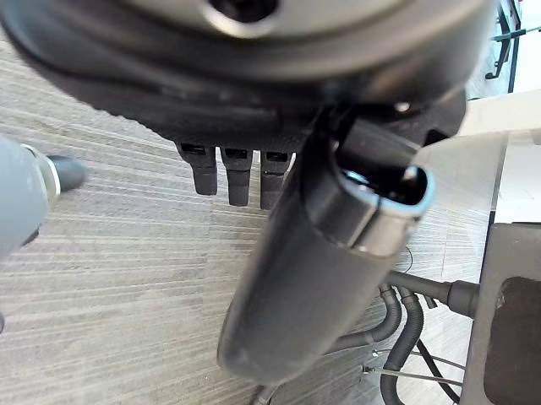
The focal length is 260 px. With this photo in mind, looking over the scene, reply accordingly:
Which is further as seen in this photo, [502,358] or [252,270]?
[502,358]

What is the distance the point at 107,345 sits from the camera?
0.566 metres

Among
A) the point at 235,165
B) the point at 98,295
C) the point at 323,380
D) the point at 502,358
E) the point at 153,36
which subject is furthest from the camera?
the point at 323,380

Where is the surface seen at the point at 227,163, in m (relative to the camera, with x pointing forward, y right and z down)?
(0.139, -0.029, -0.026)

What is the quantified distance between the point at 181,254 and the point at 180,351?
25.4 centimetres

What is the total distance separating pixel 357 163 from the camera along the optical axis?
0.184 ft

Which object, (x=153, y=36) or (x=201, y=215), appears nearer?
(x=153, y=36)

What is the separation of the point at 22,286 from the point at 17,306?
0.038 metres

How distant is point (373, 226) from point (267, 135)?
0.037m

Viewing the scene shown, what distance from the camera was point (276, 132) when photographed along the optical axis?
0.067 metres

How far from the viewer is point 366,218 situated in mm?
52

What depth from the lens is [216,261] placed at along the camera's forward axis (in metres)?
0.722

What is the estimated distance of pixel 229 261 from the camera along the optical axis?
0.749m

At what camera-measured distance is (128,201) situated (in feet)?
1.896

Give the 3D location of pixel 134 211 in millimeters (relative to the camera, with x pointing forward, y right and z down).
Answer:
(587, -334, 0)

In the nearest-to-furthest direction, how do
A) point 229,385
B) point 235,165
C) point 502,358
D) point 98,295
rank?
point 235,165
point 502,358
point 98,295
point 229,385

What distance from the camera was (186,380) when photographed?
2.233ft

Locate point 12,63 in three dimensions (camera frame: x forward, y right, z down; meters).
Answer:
(0.448, -0.482, -0.265)

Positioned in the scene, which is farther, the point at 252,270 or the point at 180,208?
the point at 180,208

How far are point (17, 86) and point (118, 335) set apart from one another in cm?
53.1

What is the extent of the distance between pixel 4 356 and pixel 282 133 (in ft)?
2.333

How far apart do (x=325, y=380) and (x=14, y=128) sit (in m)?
1.219

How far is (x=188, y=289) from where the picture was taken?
673 mm
